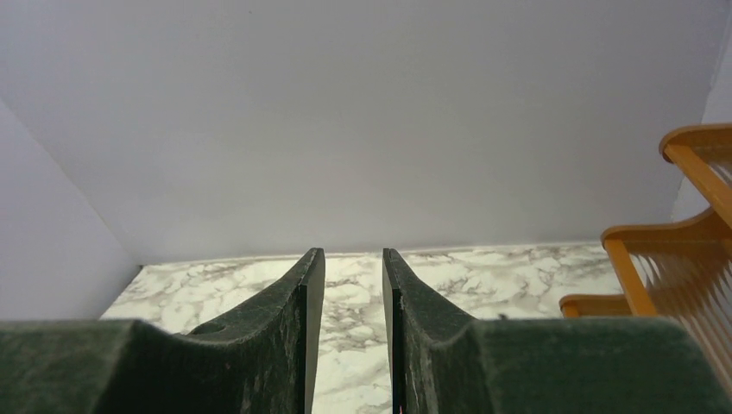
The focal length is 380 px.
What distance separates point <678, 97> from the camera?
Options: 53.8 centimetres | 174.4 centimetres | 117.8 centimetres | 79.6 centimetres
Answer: 53.8 centimetres
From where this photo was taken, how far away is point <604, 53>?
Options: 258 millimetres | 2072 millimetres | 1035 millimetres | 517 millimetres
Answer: 517 millimetres
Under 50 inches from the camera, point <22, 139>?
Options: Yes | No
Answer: Yes
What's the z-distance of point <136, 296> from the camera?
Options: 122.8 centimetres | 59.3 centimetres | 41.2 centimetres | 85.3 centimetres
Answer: 85.3 centimetres
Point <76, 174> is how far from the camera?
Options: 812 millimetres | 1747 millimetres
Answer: 812 millimetres
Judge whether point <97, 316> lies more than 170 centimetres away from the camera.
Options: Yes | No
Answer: No
